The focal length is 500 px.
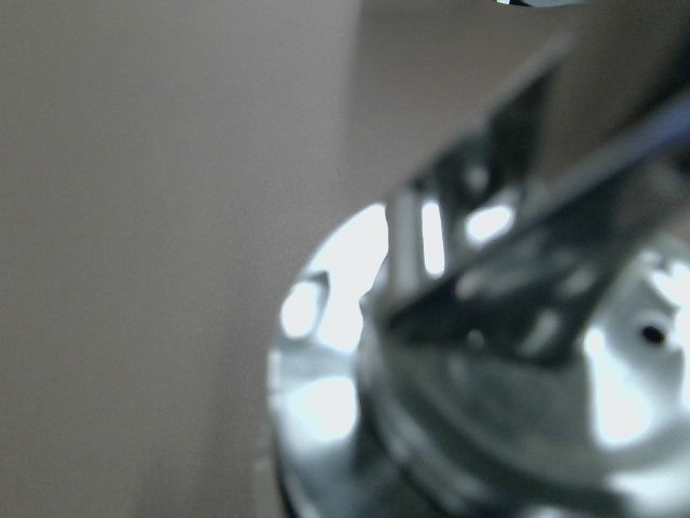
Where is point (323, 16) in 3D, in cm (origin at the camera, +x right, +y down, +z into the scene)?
(-1.8, -19.4, 40.2)

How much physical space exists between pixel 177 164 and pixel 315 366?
152 millimetres

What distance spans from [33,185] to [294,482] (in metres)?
0.217

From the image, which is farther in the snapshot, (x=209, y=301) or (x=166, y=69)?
(x=166, y=69)

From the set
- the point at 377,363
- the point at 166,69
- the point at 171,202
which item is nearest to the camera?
the point at 377,363

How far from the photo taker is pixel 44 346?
0.722ft

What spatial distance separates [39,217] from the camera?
0.263m

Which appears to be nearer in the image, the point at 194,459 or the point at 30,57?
the point at 194,459

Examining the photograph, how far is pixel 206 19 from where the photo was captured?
1.274 ft

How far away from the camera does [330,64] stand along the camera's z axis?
0.362 m

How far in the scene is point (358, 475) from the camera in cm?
18.9

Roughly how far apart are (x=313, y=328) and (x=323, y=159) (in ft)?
0.385

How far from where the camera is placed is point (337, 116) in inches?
12.86

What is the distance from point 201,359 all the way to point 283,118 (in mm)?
171

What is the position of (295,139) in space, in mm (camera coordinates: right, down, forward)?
(-31, -73, 310)

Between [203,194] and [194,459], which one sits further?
[203,194]

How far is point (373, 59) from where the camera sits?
36.7 centimetres

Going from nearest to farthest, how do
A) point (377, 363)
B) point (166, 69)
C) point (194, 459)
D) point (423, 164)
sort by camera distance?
1. point (194, 459)
2. point (377, 363)
3. point (423, 164)
4. point (166, 69)

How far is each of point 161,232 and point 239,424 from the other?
0.371 ft

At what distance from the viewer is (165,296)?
23.8 cm

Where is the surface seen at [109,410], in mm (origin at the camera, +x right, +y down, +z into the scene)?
(-98, 63, 205)

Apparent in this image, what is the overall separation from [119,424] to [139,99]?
0.707 ft

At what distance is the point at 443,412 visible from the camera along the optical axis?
21.1cm
